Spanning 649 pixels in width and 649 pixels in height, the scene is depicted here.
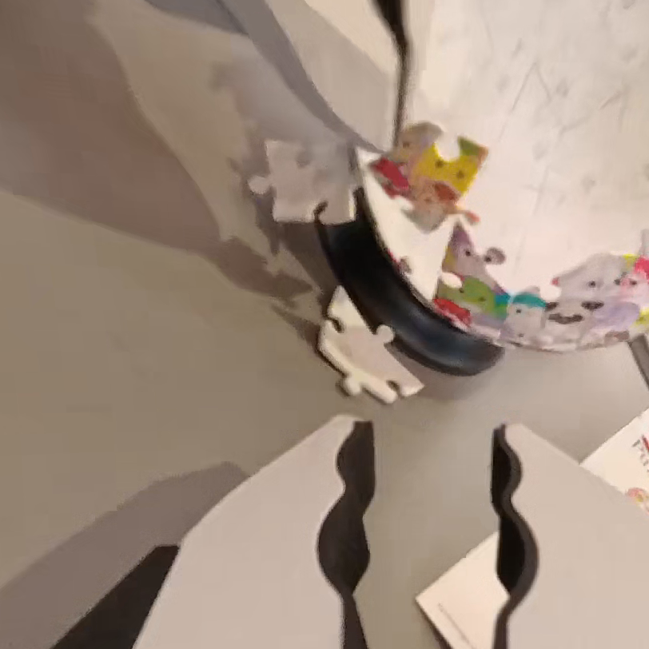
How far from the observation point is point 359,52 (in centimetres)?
14.4

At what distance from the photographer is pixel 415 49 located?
0.506 ft

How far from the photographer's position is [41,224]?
17.3cm

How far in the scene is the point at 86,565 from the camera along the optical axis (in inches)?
5.14

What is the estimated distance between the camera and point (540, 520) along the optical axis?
3.53 inches

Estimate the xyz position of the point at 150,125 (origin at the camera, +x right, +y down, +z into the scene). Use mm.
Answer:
(-46, -52, 212)

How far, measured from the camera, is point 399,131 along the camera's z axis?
165 millimetres

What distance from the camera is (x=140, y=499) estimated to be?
0.144 meters

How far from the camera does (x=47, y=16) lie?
0.212 metres

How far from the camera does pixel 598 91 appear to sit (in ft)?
0.839

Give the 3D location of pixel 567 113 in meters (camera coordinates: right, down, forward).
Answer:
(0.096, -0.078, 0.263)

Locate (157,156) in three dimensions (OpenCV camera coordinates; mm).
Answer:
(-43, -42, 207)
